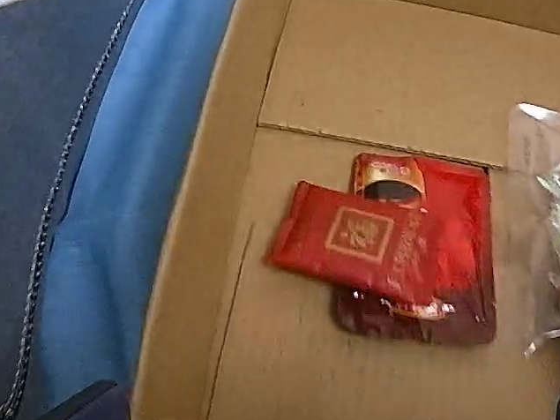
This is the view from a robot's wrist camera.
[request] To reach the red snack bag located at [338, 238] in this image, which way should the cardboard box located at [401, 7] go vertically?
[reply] down
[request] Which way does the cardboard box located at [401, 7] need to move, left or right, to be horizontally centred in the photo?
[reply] left
